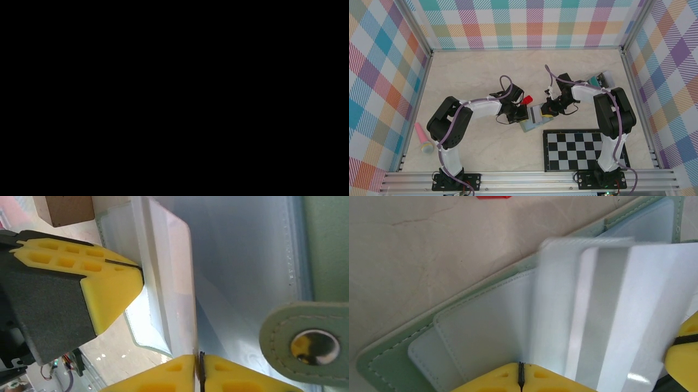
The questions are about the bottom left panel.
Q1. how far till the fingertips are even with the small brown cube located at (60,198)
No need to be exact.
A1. 10 cm

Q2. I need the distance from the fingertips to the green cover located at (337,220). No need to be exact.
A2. 7 cm

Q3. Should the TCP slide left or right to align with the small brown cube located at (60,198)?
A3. Left

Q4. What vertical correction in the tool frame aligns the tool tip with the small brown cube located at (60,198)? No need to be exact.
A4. Up: 5 cm

